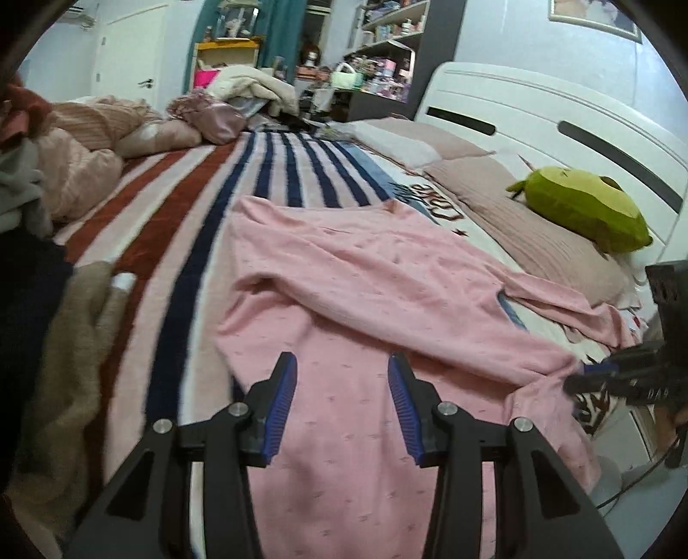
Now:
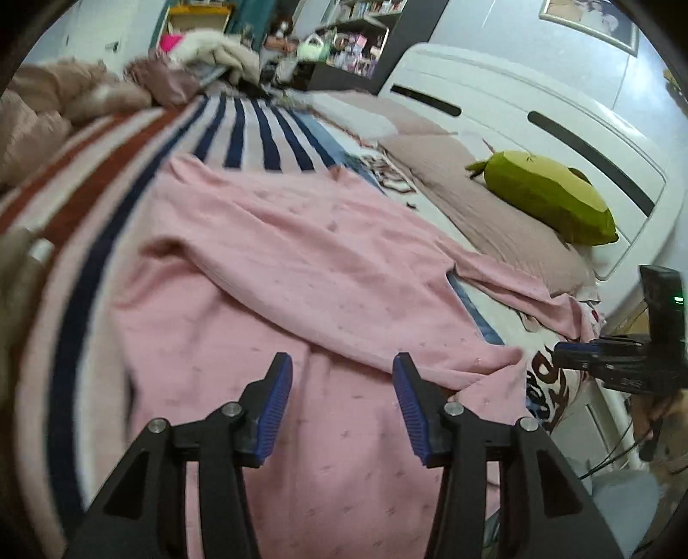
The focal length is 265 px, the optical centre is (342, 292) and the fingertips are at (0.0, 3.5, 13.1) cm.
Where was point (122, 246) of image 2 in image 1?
[208, 280]
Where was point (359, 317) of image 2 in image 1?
[427, 336]
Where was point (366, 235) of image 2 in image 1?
[425, 265]
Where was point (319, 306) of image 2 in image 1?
[395, 329]
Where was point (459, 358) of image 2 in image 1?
[516, 362]
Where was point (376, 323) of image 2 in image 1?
[442, 340]
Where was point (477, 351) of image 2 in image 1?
[532, 357]
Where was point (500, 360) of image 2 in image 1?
[556, 363]
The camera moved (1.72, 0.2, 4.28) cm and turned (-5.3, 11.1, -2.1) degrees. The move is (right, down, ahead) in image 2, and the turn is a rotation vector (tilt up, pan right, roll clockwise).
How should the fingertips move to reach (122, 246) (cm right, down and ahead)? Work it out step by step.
Same point in image 1: (208, 280)
Lens distortion: too large to triangulate
Estimated depth ≈ 18.1 cm
Right of the camera ≈ -20.5 cm
Down from the camera ≈ -4.3 cm
Offset = (right, down, depth) - fingertips = (-20.5, -4.3, 18.1) - (0.0, 3.5, 13.1) = (-20.5, -7.8, 5.0) cm
Between the fingers? no
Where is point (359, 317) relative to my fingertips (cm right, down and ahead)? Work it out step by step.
Same point in image 1: (427, 336)
Lens distortion: too large to triangulate
Estimated depth ≈ 21.0 cm
Right of the camera = (x - centre x) · depth / focal length = (359 - 342) · 21.0 / 265 = 1.3 cm
Down from the camera = (y - centre y) · depth / focal length = (317 - 292) · 21.0 / 265 = 2.0 cm
Offset = (right, down, depth) - fingertips = (1.3, 2.0, 21.0) - (0.0, 3.5, 13.1) = (1.3, -1.5, 7.9) cm
Between the fingers? no
